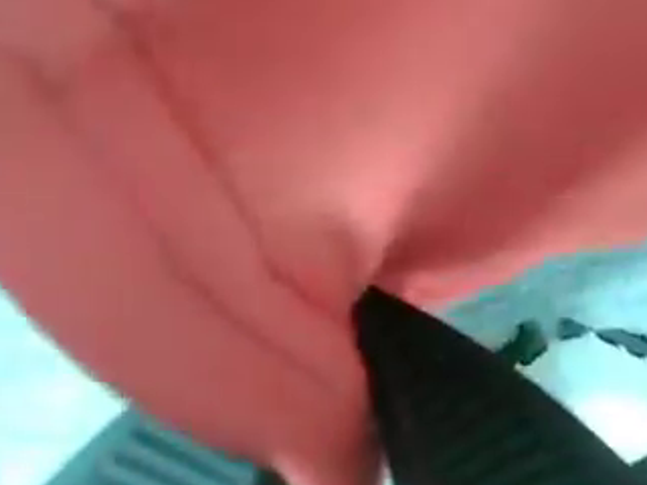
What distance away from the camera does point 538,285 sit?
0.179m

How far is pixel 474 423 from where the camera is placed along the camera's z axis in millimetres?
101

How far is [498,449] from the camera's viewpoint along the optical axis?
3.79 inches

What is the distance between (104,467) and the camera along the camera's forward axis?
95mm

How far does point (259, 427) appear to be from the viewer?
10.2 centimetres

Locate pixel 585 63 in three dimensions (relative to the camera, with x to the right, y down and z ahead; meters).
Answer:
(0.033, -0.023, 0.112)

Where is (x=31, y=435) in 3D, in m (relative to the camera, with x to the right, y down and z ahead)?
(-0.059, 0.039, 0.199)

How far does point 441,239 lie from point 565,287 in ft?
0.200

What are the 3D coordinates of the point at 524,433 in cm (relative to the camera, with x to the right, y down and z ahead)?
(2.1, 2.0, 9.8)

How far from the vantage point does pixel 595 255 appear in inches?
6.73

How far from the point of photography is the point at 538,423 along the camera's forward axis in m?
0.099

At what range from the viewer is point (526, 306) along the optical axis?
0.187 m

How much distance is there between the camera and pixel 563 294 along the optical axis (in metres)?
0.184
